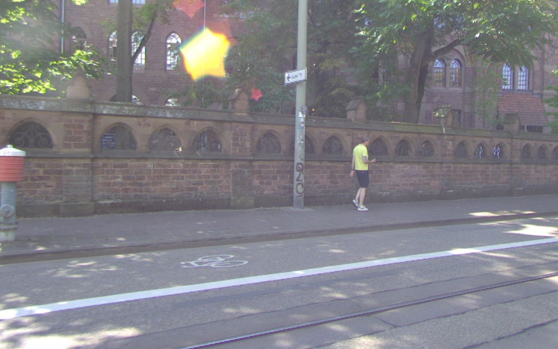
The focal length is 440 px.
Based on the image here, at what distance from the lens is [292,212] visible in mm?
10001

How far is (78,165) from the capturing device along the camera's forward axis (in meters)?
8.95

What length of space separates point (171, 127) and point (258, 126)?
2086 mm

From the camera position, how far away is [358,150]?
10949 millimetres

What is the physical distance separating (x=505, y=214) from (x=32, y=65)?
12.7 m

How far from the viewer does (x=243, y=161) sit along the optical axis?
10.6 meters

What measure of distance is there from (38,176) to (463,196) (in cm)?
1147

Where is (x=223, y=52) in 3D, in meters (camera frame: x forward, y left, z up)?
(12.90, 1.60, 3.45)

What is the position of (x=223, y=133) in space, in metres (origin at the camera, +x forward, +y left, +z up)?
(10.44, 1.28, 0.94)

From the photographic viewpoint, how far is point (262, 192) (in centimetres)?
1089

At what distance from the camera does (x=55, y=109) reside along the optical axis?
28.7 ft

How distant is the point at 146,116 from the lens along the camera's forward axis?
960 cm

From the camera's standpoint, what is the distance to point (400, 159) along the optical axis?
13007 millimetres

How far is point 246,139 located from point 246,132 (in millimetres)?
168

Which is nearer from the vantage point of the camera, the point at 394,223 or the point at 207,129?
the point at 394,223

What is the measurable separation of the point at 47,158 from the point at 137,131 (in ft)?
5.75

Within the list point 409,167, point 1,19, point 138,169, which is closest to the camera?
point 138,169

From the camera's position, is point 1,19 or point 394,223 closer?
point 394,223

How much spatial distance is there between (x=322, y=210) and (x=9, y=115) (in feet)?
21.6

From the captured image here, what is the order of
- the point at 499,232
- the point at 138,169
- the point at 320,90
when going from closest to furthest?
the point at 499,232 < the point at 138,169 < the point at 320,90

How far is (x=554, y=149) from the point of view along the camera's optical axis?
1709 cm

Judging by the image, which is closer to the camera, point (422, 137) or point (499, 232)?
point (499, 232)

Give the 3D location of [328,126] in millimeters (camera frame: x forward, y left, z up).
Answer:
(11789, -1329, 1229)
